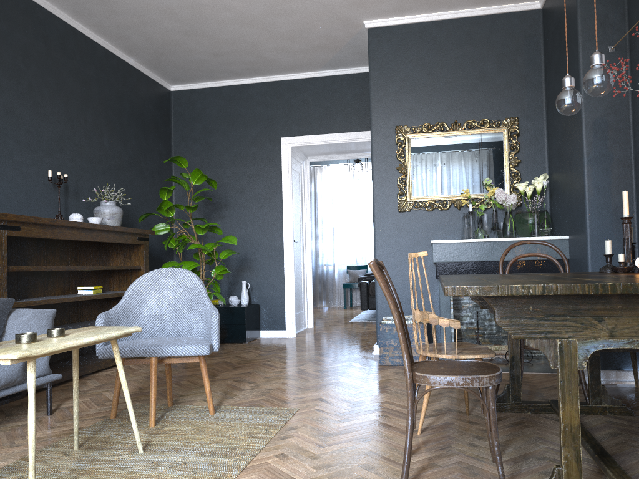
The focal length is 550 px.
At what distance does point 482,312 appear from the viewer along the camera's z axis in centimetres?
472

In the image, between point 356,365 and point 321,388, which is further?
point 356,365

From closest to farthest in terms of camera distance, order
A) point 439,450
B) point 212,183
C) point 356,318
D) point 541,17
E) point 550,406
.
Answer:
point 439,450 < point 550,406 < point 541,17 < point 212,183 < point 356,318

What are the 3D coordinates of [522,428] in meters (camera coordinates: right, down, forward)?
(0.96, 0.85, 2.63)

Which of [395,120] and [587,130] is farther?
[395,120]

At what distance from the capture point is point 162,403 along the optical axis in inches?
130

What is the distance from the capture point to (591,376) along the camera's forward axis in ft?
9.32

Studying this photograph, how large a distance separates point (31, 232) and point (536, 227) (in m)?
3.65

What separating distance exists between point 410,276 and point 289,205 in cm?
370

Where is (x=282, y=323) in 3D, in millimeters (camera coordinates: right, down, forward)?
(-422, 854, 6295)

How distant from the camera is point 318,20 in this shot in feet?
16.3

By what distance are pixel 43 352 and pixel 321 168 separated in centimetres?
935

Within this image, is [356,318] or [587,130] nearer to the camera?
[587,130]

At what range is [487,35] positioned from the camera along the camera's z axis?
4.82 m

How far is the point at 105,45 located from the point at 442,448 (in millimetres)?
4808

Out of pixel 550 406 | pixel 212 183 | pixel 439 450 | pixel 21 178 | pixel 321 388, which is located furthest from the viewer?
pixel 212 183

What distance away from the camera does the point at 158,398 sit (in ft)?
11.3

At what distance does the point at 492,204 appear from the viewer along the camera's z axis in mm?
4738

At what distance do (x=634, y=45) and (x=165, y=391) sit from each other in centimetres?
372

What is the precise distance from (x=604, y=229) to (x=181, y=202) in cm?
463

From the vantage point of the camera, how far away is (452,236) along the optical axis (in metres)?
4.83

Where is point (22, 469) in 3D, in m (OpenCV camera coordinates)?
(-1.20, 0.90, 2.23)

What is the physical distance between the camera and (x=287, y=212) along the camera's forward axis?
628 cm
